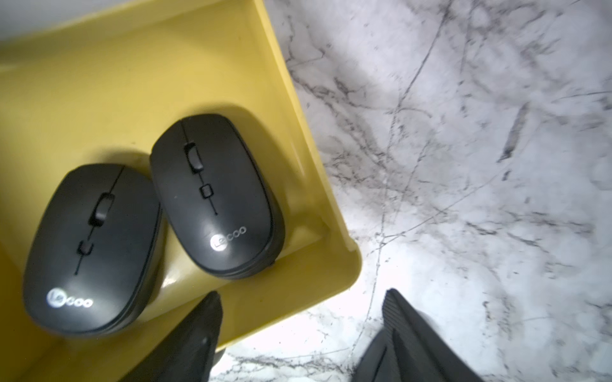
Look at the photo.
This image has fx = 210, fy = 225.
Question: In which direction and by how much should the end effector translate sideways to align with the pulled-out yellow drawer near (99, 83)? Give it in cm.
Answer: It comes to 12.1 centimetres left.

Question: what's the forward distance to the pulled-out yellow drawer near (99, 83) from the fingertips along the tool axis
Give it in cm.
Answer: 7.6 centimetres or so.

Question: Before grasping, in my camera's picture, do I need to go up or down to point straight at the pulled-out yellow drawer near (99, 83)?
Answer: Should be up.

